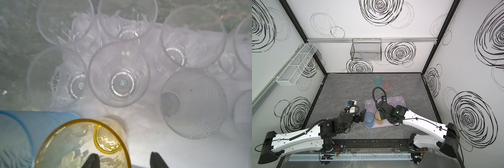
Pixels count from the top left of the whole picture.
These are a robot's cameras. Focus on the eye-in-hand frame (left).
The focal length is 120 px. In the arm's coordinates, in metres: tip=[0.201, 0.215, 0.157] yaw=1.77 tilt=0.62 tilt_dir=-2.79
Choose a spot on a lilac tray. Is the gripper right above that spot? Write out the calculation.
Lilac tray: pixel (190, 160)
Where the gripper would land: (124, 152)
Offset right in the image: about 0.108 m
Offset up in the image: about -0.053 m
Image right, in the arm's axes = (cos(yaw), sin(yaw)) = (cos(1.77), sin(1.77)) = (-0.198, 0.980)
Image up, in the arm's axes = (-sin(yaw), cos(yaw)) = (-0.980, -0.198)
Move = offset right * image right + offset up * image up = 0.108 * (-0.198, 0.980) + (-0.053) * (-0.980, -0.198) = (0.031, 0.116) m
Target = tip + move = (0.201, 0.215) + (0.031, 0.116) = (0.232, 0.331) m
Distance to move = sqrt(0.031^2 + 0.116^2) = 0.120 m
Lined up (within 0.02 m)? 0.120 >= 0.02, so no
